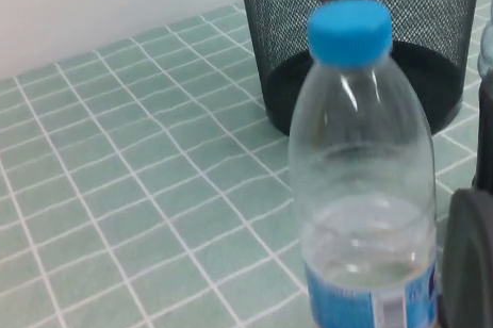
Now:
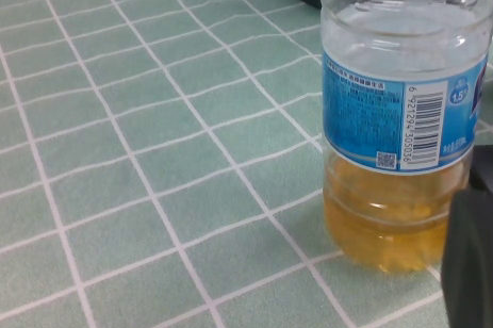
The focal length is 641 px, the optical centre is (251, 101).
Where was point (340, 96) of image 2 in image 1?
[321, 297]
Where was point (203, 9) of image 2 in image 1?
[198, 151]
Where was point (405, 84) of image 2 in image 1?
[371, 293]
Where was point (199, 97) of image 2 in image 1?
[202, 250]
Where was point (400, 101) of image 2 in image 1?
[369, 305]
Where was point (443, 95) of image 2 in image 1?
[402, 298]
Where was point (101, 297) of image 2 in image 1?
out of view
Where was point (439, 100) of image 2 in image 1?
[400, 302]
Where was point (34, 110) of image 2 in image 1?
[58, 279]
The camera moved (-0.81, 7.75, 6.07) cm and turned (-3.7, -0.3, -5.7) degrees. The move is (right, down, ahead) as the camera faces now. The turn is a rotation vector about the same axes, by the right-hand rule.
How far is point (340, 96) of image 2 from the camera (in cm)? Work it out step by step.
Same point in image 1: (321, 297)
Lens distortion: small
Without the rotation = (321, 297) rotated by (3.7, 0.3, 5.7) degrees = (306, 259)
Parallax in y = 259 − 96 = 163 px
Pixels from centre = 259 − 101 = 158 px
Depth = (focal length × move down − pixels from centre × move ahead) ÷ parallax = (641 × 7.75 − 158 × 6.07) ÷ 163 = (4967.75 − 959.06) ÷ 163 = 4008.69 ÷ 163 = 24.6 cm
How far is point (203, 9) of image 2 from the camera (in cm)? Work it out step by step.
Same point in image 1: (198, 151)
Lens distortion: small
Without the rotation = (198, 151) rotated by (3.7, 0.3, 5.7) degrees = (199, 104)
Parallax in y = 104 − 9 = 95 px
Pixels from centre = 104 − 101 = 3 px
Depth = (focal length × move down − pixels from centre × move ahead) ÷ parallax = (641 × 7.75 − 3 × 6.07) ÷ 95 = (4967.75 − 18.21) ÷ 95 = 4949.54 ÷ 95 = 52.1 cm
